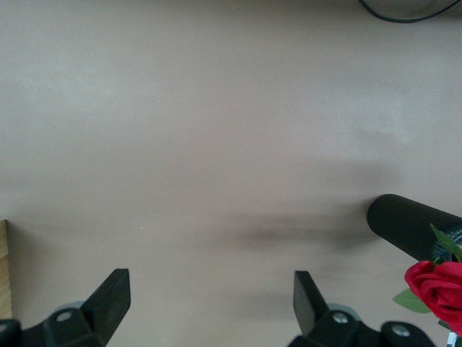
(1) left/right distance from the fingertips to the red rose
In inches, please. Format: JSON Positive means right.
Solution: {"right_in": 7.7}
(2) Where does the red rose lie vertically with respect to the gripper's line of approach, according to the wrist camera? In inches, please. Format: JSON Positive means up.
Solution: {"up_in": -2.0}
(3) fingertips to the red rose, forward component along the gripper's axis only? In inches, please. Format: JSON
Solution: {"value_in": 3.1}
